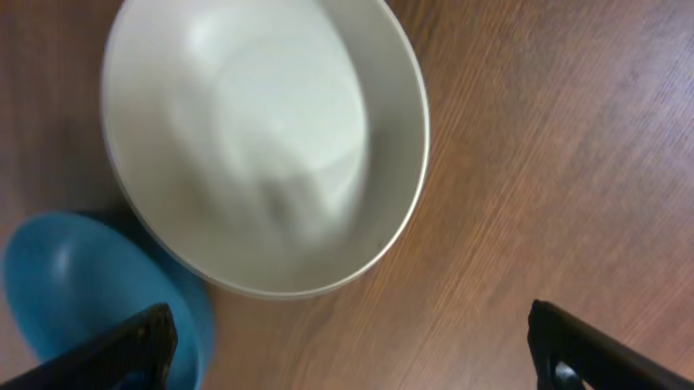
Question: Based on the wrist camera, what up or down move of the end effector aligns it with the bowl at (266, 109)?
A) 2.3cm down
B) 2.3cm up
Answer: B) 2.3cm up

Question: How far in front of the tool tip does the bowl at (266, 109) sit along the gripper's pointing direction, ignoring sideways offset?
A) 9.3cm
B) 17.1cm
Answer: B) 17.1cm

Question: I need to center on the bowl at (266, 109). Shift left or right?
A) left
B) right
Answer: A) left

